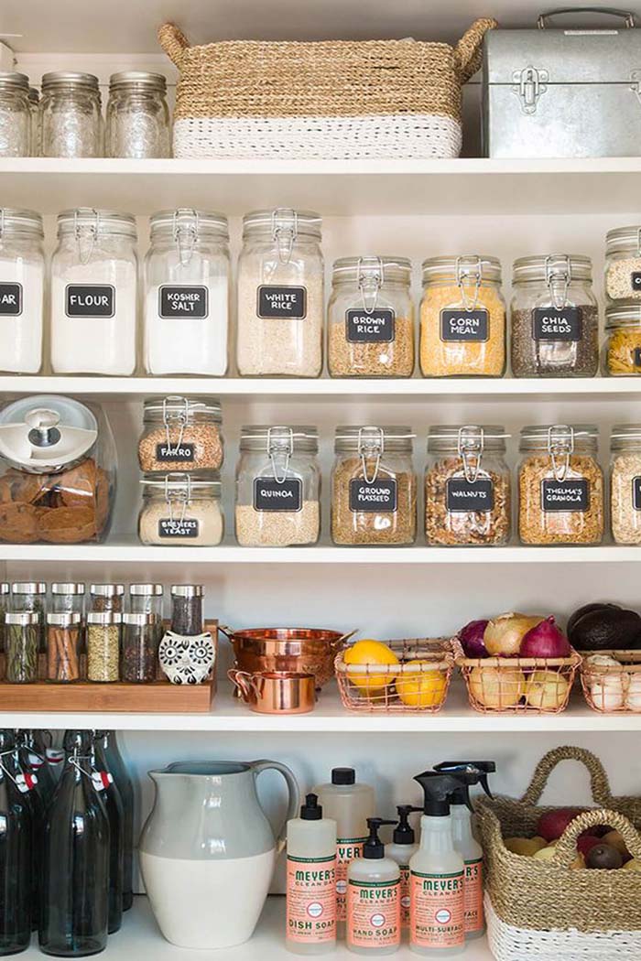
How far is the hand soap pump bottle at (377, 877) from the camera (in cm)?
182.9
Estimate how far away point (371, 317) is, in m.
1.864
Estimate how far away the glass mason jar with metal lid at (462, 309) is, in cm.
185.2
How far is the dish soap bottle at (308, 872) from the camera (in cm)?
183.1
